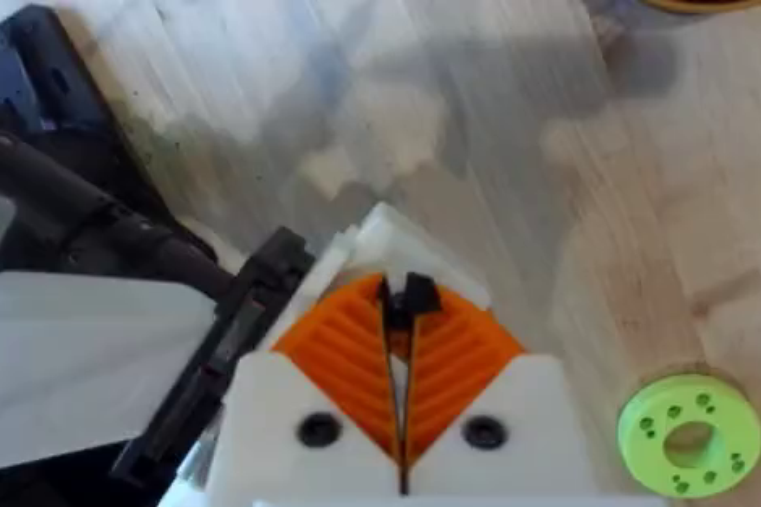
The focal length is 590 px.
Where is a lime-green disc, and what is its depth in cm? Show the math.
Position in the image: (690, 404)
Endpoints: (689, 374), (689, 496)
Apparent span = 496 − 374 = 122 px
Physical span ≈ 8.6 cm
Distance from the camera = focal length × physical span / apparent span = 590 × 8.6 / 122 = 41.6 cm
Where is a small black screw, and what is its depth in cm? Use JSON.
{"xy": [484, 431], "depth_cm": 13.1}
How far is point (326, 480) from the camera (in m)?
0.115
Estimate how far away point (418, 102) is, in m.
0.366
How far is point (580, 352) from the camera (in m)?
0.403
